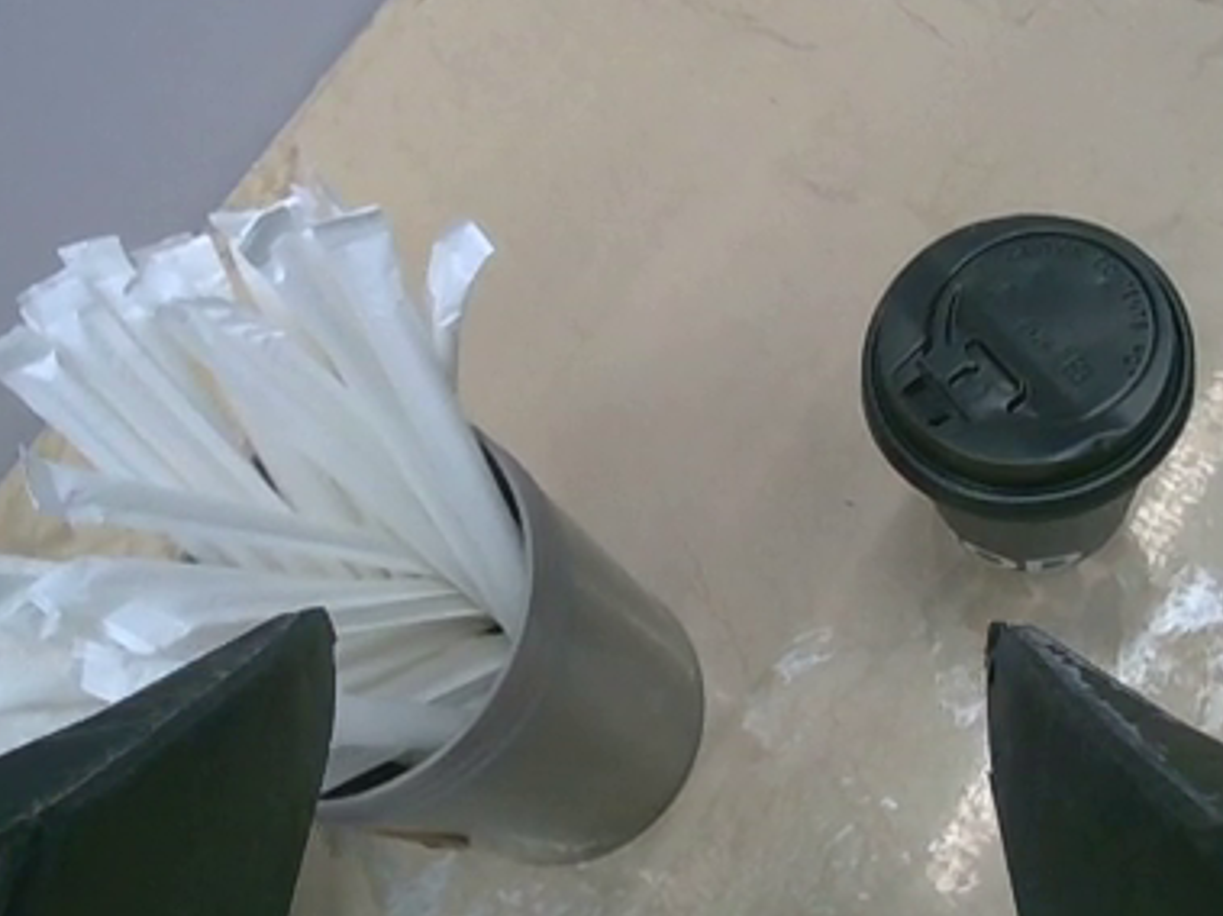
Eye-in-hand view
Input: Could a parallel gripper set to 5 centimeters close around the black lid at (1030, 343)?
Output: No.
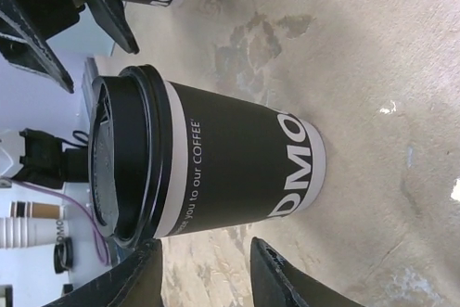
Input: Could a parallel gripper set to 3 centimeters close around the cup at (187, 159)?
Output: No.
